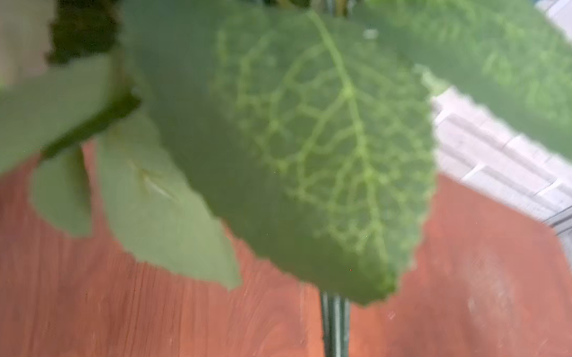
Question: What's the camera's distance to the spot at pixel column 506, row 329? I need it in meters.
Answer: 0.413 meters from the camera.

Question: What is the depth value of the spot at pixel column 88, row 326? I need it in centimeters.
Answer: The camera is 22.2 centimeters from the spot at pixel column 88, row 326.

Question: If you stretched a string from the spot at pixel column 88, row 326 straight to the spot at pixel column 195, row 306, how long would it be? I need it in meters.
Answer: approx 0.063 meters

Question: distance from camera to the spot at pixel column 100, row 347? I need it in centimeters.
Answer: Depth: 21.8 centimeters.

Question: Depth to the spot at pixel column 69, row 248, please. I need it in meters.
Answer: The spot at pixel column 69, row 248 sits about 0.241 meters away.

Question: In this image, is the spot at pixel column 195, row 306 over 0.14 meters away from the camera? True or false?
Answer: True.

